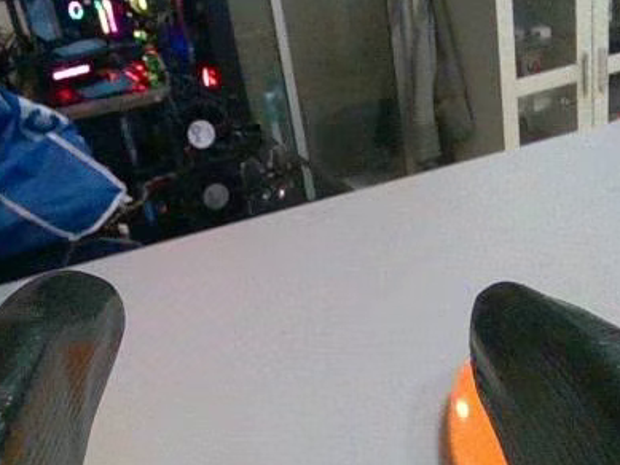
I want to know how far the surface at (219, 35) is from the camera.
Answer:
That's 115.4 centimeters.
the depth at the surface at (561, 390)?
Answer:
That's 7.9 centimeters.
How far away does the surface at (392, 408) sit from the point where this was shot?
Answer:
About 39.0 centimeters.
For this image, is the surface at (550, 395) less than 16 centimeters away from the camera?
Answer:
Yes
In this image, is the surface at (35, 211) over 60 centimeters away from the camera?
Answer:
Yes
